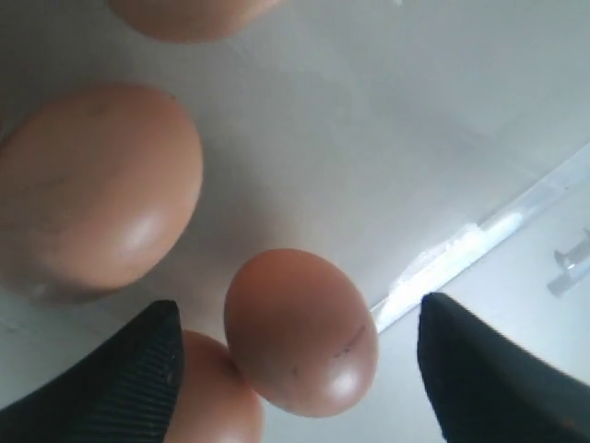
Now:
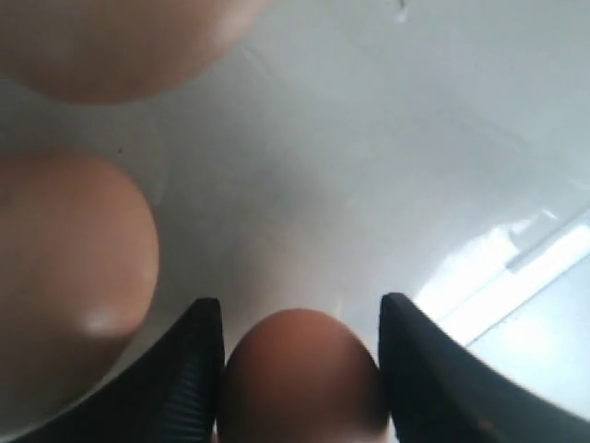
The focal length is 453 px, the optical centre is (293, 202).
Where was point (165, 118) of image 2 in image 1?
[201, 69]
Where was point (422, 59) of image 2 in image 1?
[411, 30]
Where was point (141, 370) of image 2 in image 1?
on the gripper
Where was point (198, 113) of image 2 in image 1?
[228, 67]
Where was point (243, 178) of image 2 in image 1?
[261, 125]
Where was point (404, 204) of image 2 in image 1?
[392, 156]
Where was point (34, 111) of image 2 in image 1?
[97, 58]
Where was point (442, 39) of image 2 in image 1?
[427, 14]
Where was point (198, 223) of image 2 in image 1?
[222, 163]
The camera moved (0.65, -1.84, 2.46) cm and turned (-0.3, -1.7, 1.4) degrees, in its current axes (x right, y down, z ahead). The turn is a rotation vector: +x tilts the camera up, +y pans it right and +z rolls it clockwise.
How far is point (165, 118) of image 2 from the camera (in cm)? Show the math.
Match in image 1: (201, 69)
Lens distortion: small
With the camera's turn undone = (201, 69) rotated by (0.3, 1.7, -1.4) degrees = (212, 69)
Disparity in y = 69 − 118 = -49 px
Pixels from centre = 69 − 202 = -133 px
Depth = (focal length × move down − pixels from centre × move ahead) / disparity = (453 × (-1.84) − (-133) × 2.46) / (-49) = (-833.52 − (-327.18)) / (-49) = -506.34 / (-49) = 10.3 cm
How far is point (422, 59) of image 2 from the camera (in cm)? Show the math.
Match in image 1: (411, 30)
Lens distortion: small
With the camera's turn undone = (411, 30) rotated by (0.3, 1.7, -1.4) degrees = (421, 23)
Disparity in y = 23 − 59 = -36 px
Pixels from centre = 23 − 202 = -179 px
Depth = (focal length × move down − pixels from centre × move ahead) / disparity = (453 × (-1.84) − (-179) × 2.46) / (-36) = (-833.52 − (-440.34)) / (-36) = -393.18 / (-36) = 10.9 cm
